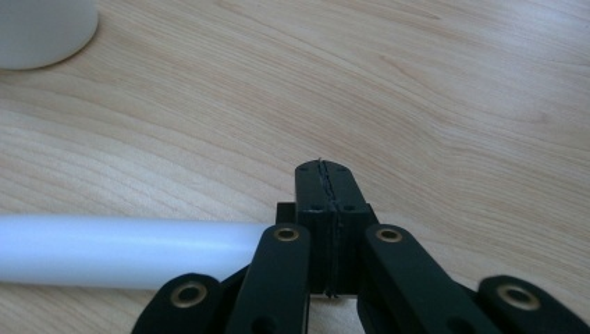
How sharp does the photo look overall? Slightly soft and grainy
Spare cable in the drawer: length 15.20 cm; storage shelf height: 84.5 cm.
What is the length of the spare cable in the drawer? The spare cable in the drawer is 15.20 cm long.
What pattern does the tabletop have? Light wood grain
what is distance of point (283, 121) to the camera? about 15.6cm
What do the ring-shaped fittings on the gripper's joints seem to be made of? Brass-coloured metal
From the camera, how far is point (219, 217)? about 12.9cm
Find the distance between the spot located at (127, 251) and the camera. about 10.4cm
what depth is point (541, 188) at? about 14.4cm
